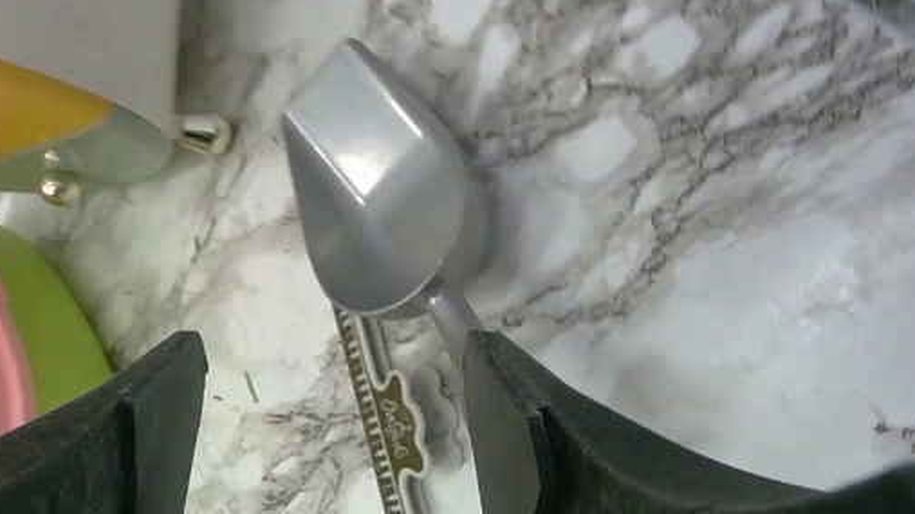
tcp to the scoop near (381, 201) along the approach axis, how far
0.125m

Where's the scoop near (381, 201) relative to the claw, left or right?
right

